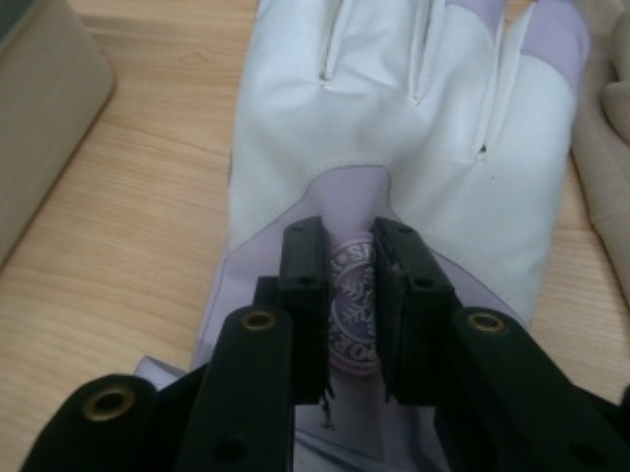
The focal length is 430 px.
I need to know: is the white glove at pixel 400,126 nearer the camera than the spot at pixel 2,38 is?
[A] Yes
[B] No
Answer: [A] Yes
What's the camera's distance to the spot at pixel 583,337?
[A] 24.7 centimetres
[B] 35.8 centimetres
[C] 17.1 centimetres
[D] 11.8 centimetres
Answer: [C] 17.1 centimetres
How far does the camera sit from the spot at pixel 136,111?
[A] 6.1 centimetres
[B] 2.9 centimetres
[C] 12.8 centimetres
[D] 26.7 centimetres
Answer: [D] 26.7 centimetres
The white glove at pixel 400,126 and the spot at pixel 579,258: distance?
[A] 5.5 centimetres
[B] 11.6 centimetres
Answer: [B] 11.6 centimetres
